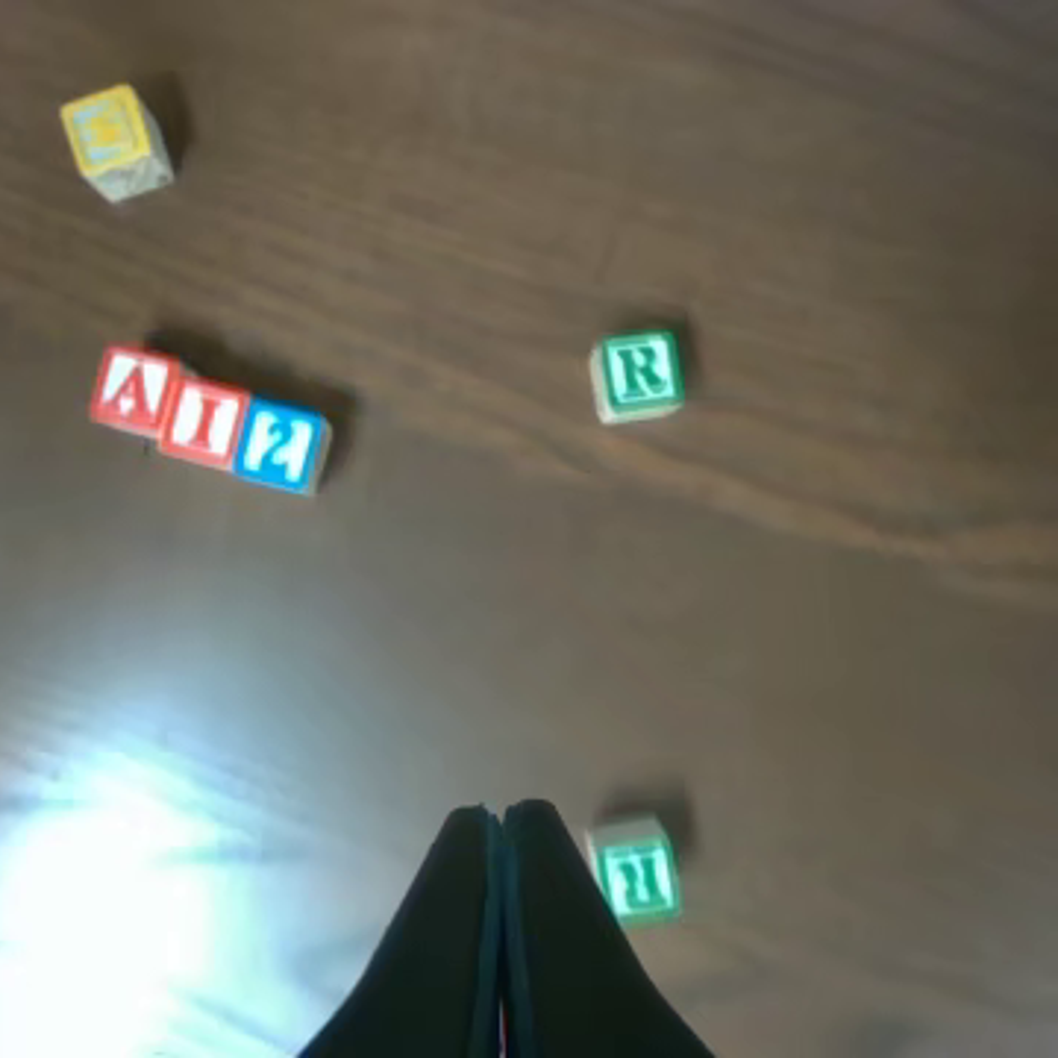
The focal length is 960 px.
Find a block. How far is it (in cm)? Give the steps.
Position in the image: (116, 133)
Edge pixels: (78, 158), (158, 129)
Apparent span = sqrt((158 - 78)^2 + (158 - 129)^2) = 85 px
Actual span: about 3.4 cm
Distance from the camera = focal length * actual span / apparent span = 960 * 3.4 / 85 = 38.4 cm
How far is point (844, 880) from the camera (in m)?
0.397
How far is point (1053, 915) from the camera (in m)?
0.397
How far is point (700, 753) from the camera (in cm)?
39.9
